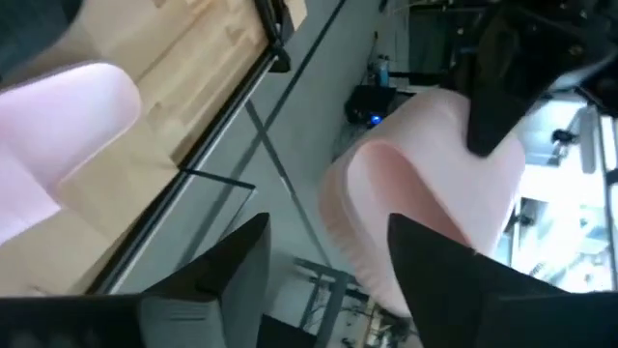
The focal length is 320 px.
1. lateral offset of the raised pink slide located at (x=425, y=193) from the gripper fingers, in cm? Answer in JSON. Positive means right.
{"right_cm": 5}
